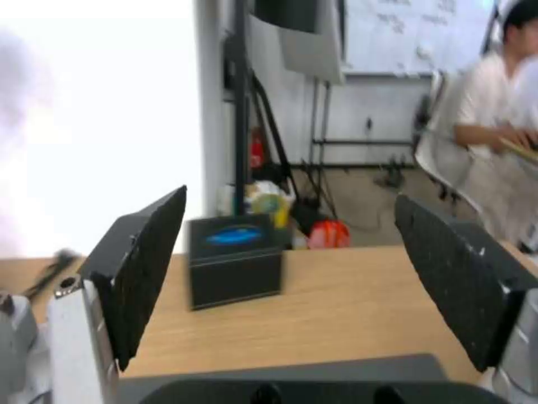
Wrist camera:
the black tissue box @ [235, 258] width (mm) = 193
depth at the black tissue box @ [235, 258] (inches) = 22
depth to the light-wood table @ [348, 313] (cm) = 58
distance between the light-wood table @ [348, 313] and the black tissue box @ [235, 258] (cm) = 26
